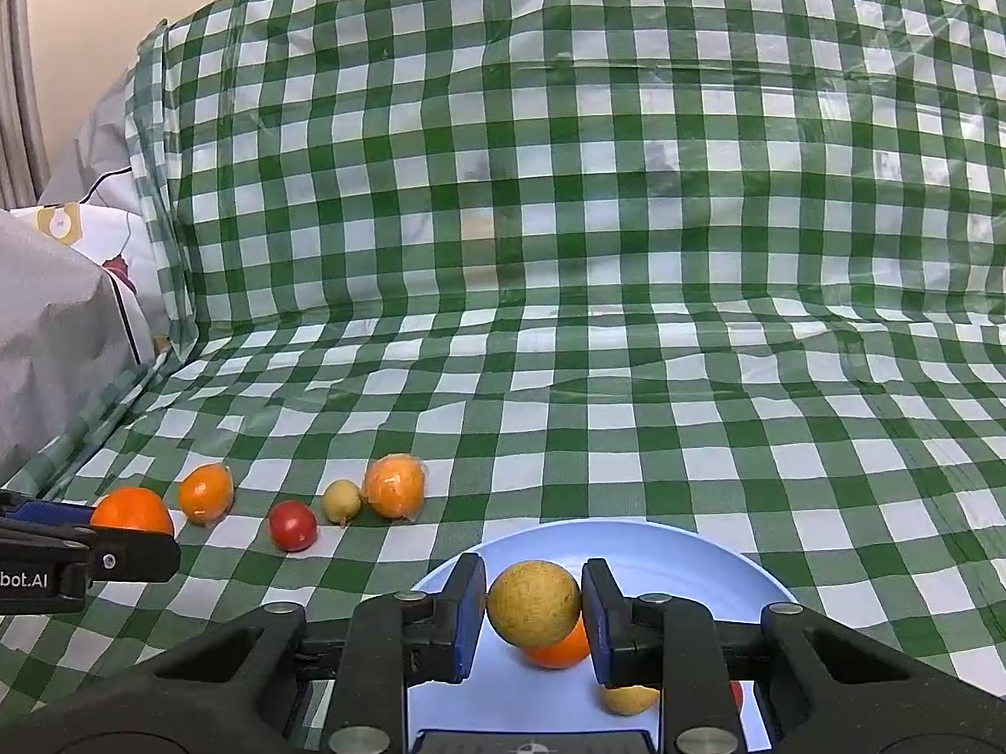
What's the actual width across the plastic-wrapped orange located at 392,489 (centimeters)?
Roughly 3.9 cm.

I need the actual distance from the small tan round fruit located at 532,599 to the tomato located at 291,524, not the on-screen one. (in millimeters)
Roughly 258 mm.

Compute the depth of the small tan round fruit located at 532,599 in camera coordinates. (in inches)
Roughly 4.9 in.

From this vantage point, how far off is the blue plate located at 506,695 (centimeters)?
Roughly 24.7 cm.

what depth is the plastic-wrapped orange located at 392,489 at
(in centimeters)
Roughly 34.9 cm.

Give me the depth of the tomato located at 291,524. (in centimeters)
Roughly 33.5 cm.

